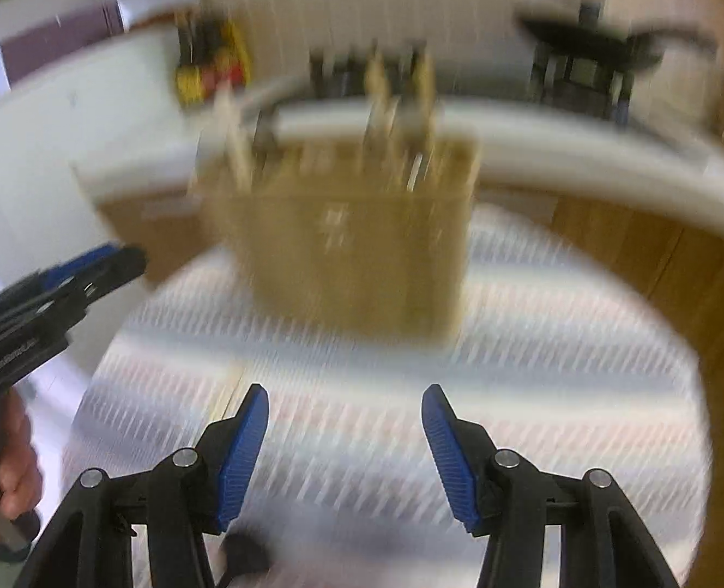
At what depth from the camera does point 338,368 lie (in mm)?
258

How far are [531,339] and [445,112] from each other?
26.6 cm

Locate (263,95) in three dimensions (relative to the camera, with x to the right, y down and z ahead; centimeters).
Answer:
(-19.5, -40.9, 58.0)

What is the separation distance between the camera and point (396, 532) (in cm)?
16.9

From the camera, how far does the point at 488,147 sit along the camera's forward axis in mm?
309

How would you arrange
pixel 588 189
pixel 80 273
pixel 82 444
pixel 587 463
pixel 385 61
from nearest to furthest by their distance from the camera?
pixel 80 273 → pixel 587 463 → pixel 82 444 → pixel 588 189 → pixel 385 61

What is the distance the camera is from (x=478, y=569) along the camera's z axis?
0.143 m

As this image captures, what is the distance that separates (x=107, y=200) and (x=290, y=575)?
64.6 cm

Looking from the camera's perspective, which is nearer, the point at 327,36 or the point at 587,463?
the point at 587,463

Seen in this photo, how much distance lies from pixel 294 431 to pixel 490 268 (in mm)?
229

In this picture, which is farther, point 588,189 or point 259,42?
point 259,42

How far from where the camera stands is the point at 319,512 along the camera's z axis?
18.3 cm

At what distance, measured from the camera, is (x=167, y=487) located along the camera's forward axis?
0.059 metres

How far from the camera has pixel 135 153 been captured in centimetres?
45.8

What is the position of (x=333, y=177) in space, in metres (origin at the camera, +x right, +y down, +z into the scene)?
(-0.014, -0.059, 0.164)

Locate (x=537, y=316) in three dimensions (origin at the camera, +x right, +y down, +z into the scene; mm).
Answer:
(152, 18, 261)

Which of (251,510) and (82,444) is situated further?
(82,444)

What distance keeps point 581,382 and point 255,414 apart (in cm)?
23.7

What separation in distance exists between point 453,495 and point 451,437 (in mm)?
17

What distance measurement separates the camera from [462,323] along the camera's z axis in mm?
269

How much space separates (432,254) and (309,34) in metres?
0.882

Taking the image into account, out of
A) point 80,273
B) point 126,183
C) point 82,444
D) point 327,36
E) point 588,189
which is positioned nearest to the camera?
point 80,273

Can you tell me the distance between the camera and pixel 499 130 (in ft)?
0.961
